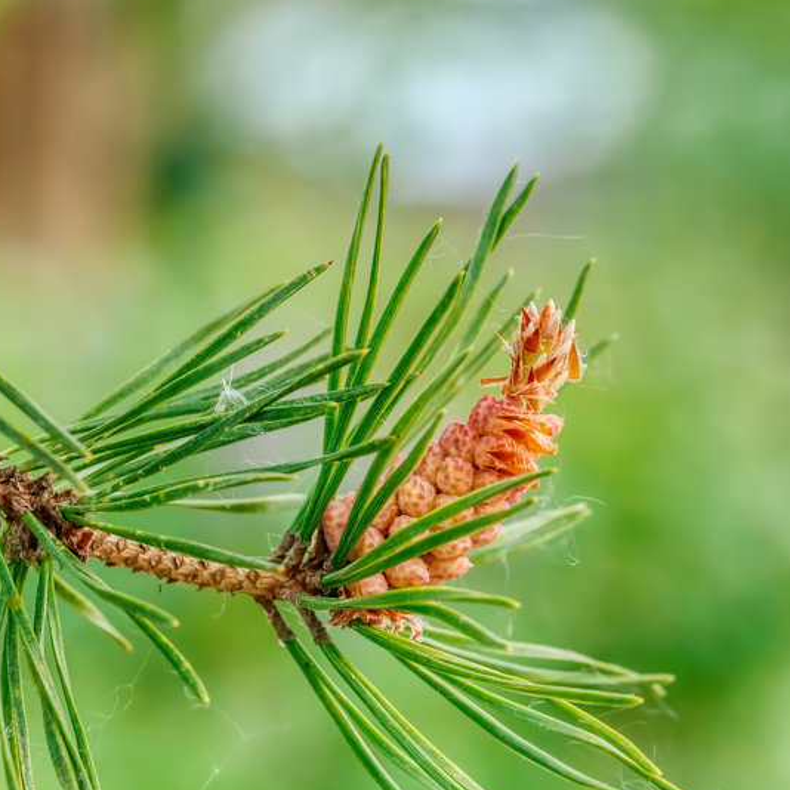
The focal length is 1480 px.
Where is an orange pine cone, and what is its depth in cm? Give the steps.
Position in the image: (471, 463)
Edges: (343, 623), (574, 324)
Span in the image = √((574 − 343)² + (623 − 324)²) = 378 px
True span ≈ 4.1 cm
Depth = focal length × true span ÷ span in the image = 1480 × 4.1 ÷ 378 = 16.1 cm
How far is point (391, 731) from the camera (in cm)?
16.3
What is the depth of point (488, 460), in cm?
16.1
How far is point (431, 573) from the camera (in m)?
0.163
